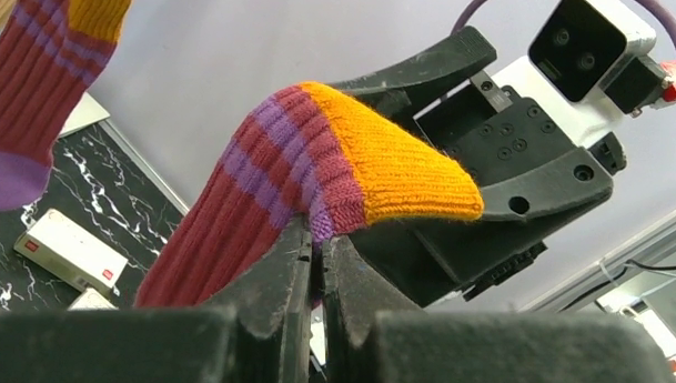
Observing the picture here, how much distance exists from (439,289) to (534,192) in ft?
0.184

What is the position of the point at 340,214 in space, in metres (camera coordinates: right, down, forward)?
(0.001, 0.006, 0.137)

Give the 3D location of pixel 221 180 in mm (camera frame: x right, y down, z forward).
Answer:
(-41, -4, 169)

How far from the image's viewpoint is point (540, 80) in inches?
9.54

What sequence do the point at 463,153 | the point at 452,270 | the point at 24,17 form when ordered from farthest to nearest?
1. the point at 24,17
2. the point at 463,153
3. the point at 452,270

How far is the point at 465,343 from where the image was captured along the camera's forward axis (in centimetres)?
3.3

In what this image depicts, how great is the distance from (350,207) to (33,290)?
51.3 cm

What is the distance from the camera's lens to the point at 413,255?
0.200 meters

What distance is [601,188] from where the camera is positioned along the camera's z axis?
7.72 inches

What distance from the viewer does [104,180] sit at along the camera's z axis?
2.328 ft

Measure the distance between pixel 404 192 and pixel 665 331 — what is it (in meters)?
3.849

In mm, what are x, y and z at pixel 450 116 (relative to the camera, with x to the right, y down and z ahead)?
(59, -40, 252)

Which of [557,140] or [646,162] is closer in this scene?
[557,140]

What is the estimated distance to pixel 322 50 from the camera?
747 millimetres

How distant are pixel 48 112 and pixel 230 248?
21.7 centimetres

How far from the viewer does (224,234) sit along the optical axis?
167 mm

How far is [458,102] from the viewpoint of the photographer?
0.254 metres

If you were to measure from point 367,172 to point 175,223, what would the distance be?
0.688 meters

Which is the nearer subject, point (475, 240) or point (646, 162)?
point (475, 240)

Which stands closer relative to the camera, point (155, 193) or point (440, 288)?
point (440, 288)

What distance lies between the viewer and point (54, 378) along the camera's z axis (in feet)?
0.101

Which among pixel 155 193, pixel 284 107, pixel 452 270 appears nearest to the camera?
pixel 284 107

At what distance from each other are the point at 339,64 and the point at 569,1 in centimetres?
54.3
